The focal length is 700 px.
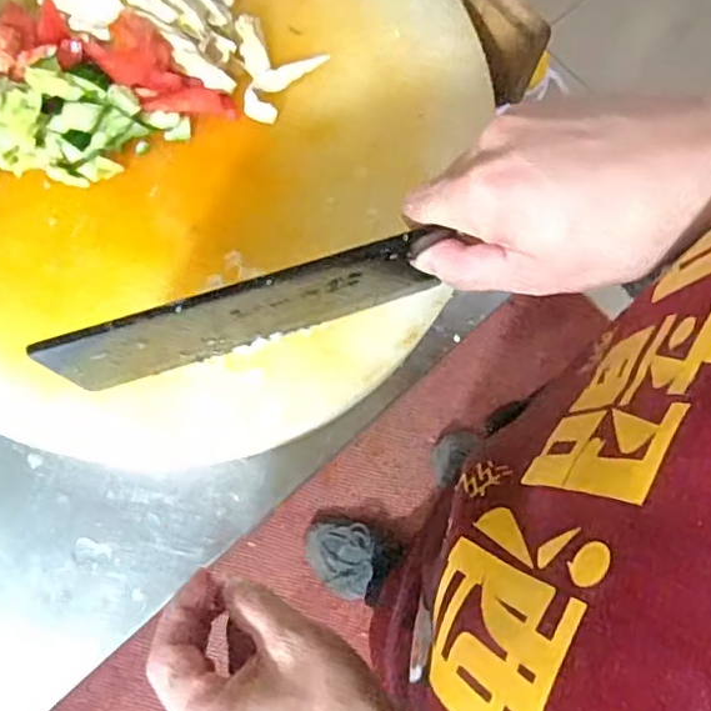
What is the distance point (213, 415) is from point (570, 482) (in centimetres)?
24.2

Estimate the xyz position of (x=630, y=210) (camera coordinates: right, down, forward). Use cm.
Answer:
(9.7, -5.1, 25.2)

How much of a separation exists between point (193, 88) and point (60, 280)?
0.14 m

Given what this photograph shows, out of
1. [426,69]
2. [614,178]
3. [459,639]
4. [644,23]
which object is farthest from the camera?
[644,23]

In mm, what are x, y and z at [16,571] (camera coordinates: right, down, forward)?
(-212, 135, 430)

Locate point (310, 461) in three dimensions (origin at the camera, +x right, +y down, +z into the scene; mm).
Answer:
(-30, 69, 457)

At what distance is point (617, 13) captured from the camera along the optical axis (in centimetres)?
178.5

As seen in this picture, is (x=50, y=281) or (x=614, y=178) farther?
(x=50, y=281)

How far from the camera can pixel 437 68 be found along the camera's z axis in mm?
439

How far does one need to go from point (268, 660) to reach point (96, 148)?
0.987 ft

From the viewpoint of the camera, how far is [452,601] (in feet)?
0.72

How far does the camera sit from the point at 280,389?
0.40m

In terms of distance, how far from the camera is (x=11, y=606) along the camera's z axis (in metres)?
0.42

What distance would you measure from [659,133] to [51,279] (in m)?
0.32

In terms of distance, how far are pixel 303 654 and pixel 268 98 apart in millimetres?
313

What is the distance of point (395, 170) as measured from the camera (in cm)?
42.1

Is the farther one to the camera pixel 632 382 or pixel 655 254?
pixel 655 254

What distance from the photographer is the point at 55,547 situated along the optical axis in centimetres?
43.4

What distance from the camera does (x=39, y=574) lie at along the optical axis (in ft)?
1.41

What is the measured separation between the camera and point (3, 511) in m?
0.44

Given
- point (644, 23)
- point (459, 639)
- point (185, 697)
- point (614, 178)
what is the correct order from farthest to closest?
point (644, 23)
point (185, 697)
point (614, 178)
point (459, 639)

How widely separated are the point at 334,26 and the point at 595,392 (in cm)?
31.8

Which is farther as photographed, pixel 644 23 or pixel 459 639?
pixel 644 23
